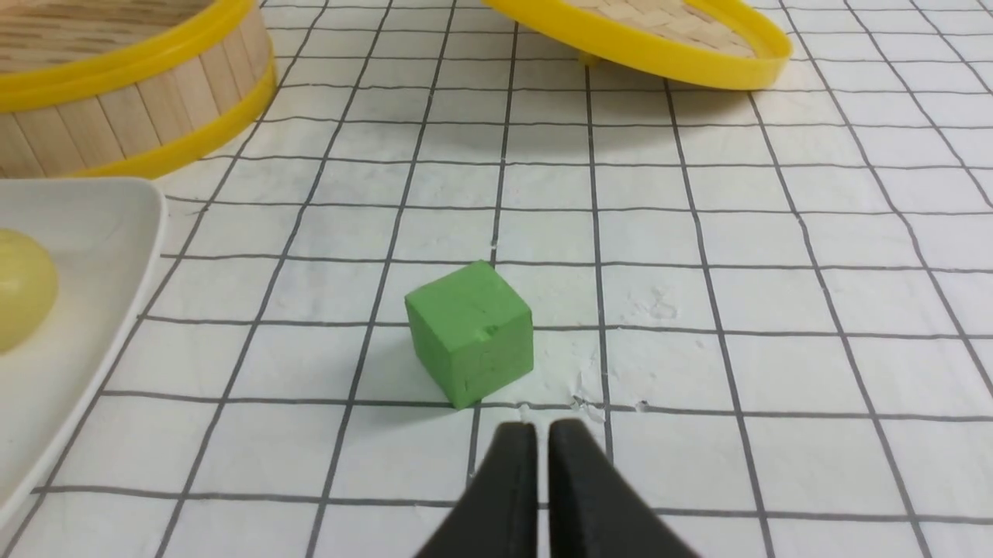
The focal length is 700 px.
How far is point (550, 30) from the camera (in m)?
0.33
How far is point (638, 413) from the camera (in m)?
0.26
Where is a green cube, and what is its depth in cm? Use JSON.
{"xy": [467, 311], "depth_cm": 25.2}
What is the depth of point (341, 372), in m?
0.28
